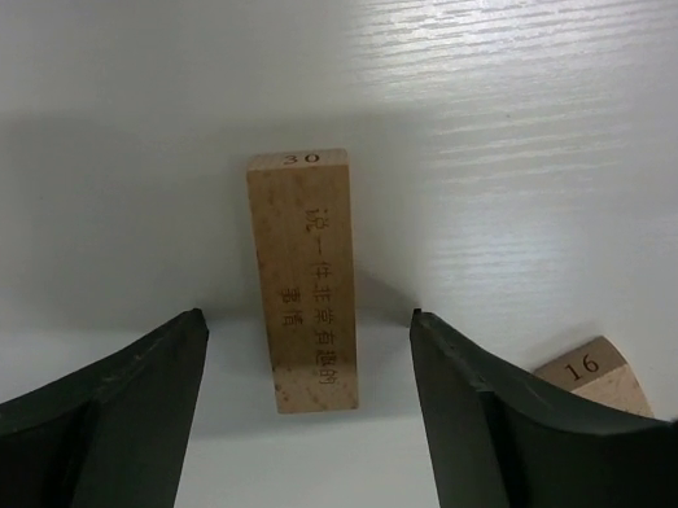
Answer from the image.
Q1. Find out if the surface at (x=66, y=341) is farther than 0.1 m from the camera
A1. yep

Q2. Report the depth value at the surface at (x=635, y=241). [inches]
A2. 5.7 in

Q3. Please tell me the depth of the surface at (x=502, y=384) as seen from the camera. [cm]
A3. 8.8 cm

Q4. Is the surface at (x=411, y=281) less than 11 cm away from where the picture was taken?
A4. nope

